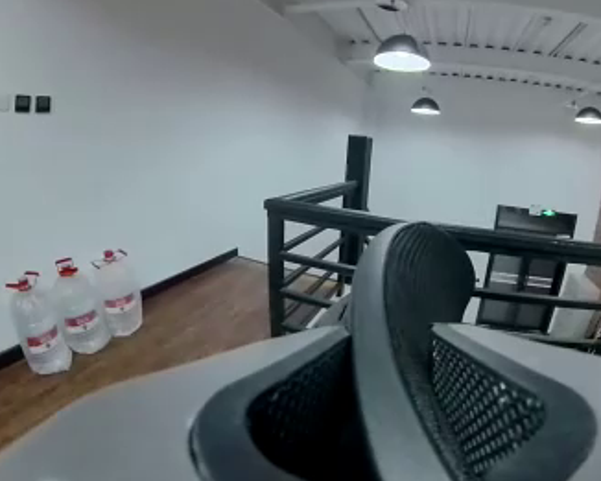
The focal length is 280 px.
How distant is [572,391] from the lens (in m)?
0.046

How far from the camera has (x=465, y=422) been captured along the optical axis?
0.075 metres

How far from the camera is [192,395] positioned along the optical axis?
73 millimetres

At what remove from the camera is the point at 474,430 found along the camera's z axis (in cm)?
7.0

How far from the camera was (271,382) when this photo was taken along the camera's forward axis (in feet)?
0.257

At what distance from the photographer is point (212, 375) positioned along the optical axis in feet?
0.266

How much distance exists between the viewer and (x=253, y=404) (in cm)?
7.2

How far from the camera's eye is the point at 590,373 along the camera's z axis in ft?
0.153

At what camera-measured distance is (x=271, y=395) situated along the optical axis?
3.04 inches
